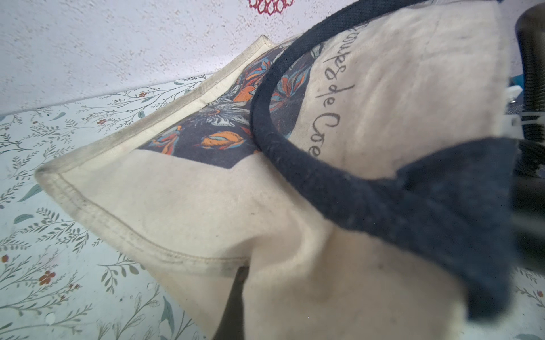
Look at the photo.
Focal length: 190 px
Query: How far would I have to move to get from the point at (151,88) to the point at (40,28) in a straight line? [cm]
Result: 18.5 centimetres
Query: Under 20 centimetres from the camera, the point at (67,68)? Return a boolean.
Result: false
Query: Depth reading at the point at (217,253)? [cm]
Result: 8.2 centimetres
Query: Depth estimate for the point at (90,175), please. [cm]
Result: 11.7 centimetres
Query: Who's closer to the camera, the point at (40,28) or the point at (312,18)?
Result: the point at (40,28)
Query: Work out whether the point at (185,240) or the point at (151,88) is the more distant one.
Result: the point at (151,88)
